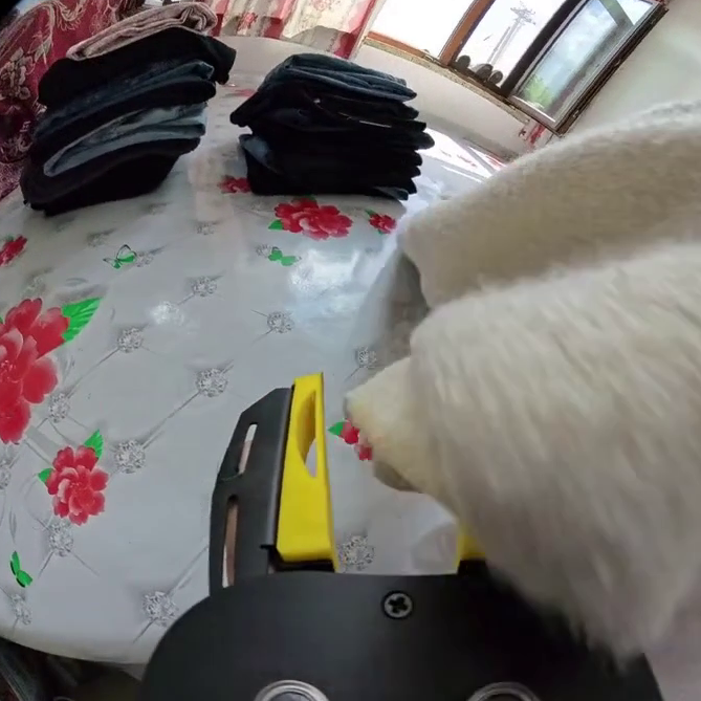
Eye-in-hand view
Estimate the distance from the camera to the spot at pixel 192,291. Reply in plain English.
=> Close to 40.2 cm.
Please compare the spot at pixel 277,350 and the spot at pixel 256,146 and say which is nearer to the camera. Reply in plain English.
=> That's the spot at pixel 277,350.
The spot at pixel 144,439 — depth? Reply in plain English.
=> That's 27.6 cm.
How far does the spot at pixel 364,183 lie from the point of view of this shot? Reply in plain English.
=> 65.2 cm from the camera.
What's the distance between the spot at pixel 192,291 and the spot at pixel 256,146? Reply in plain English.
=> It's about 43.7 cm.
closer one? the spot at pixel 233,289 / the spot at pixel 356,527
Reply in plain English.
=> The spot at pixel 356,527 is in front.
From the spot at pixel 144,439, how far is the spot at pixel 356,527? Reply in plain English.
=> Straight line: 24.9 cm.
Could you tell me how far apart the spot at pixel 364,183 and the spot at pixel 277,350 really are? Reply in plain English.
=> The distance is about 49.4 cm.
